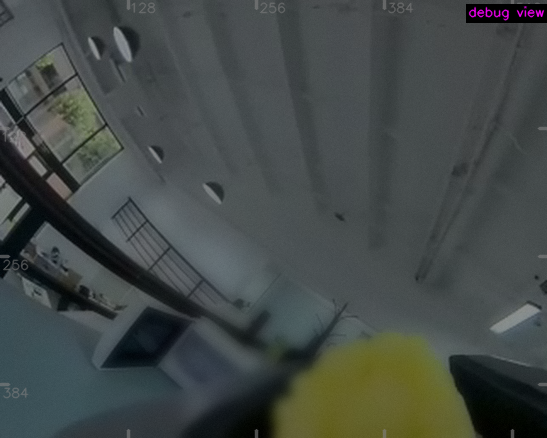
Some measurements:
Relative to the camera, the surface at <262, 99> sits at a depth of 14ft.
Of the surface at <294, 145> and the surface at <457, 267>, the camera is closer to the surface at <457, 267>.
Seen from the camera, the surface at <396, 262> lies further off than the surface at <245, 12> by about 5ft.
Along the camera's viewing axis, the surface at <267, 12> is 10ft out.
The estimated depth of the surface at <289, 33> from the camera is 10ft.
